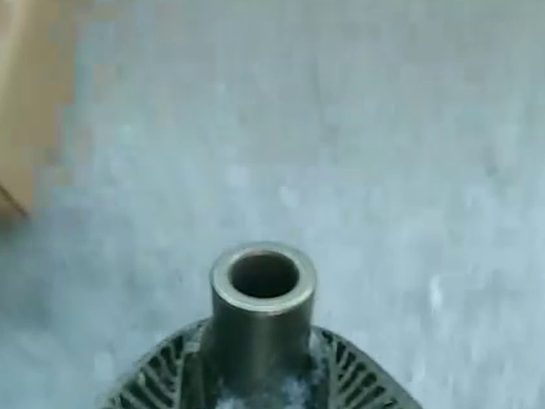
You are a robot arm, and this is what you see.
Of the spot at pixel (124,52) and the spot at pixel (31,36), the lower depth value goes to the spot at pixel (31,36).
Comparing the spot at pixel (496,351) and the spot at pixel (388,133), the more distant object is the spot at pixel (388,133).
The camera is separated from the spot at pixel (268,201) by 239 millimetres.
Judging by eye, the spot at pixel (58,383) is 211 millimetres from the camera.
The estimated depth of the spot at pixel (68,257) from the camera is 230 millimetres.
Straight-line distance, the spot at pixel (124,52) to the spot at pixel (58,383): 144 millimetres.
